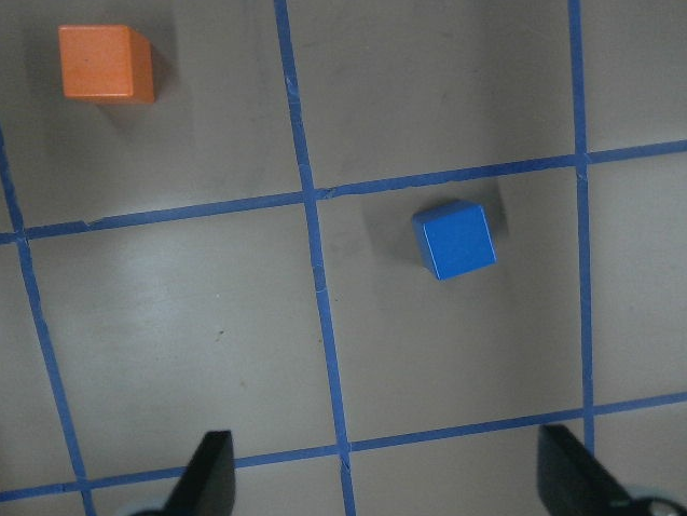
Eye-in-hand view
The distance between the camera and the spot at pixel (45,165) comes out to 413 millimeters.
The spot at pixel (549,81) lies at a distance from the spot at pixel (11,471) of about 596 millimeters.
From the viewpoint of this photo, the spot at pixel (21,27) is 392 millimeters away.
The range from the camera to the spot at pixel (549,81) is 418 millimeters.
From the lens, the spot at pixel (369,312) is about 450 millimeters away.
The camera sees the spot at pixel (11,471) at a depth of 464 millimeters.
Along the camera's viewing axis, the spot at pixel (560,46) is 413 millimeters out.
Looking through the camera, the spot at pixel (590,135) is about 428 millimeters away.
